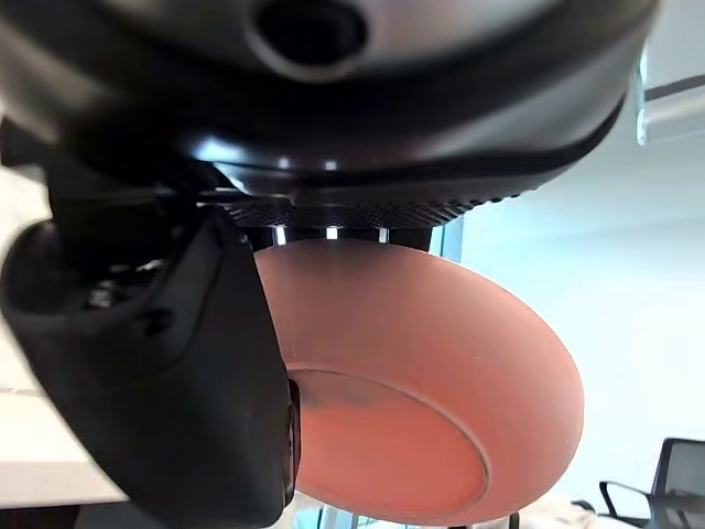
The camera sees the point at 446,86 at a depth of 46mm.
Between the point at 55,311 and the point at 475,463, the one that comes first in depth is the point at 55,311.
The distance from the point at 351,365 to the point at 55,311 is 66mm.
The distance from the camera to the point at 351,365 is 93mm.
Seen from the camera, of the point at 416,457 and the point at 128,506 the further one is the point at 128,506.
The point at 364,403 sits 129mm from the camera.
